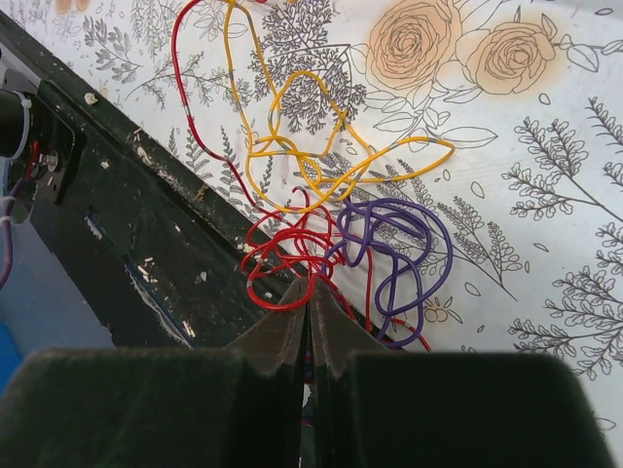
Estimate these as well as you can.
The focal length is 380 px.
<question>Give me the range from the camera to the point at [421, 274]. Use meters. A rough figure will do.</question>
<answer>The depth is 0.15 m.</answer>
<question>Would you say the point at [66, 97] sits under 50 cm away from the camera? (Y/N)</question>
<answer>Y</answer>
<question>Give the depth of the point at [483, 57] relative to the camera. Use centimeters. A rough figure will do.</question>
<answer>Close to 14 cm.</answer>
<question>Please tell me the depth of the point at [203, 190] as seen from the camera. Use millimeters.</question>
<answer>That's 247 mm.</answer>
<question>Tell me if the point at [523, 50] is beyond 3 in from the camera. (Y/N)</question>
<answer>Y</answer>
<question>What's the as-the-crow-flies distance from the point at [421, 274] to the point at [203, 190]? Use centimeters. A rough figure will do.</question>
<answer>Just about 15 cm.</answer>
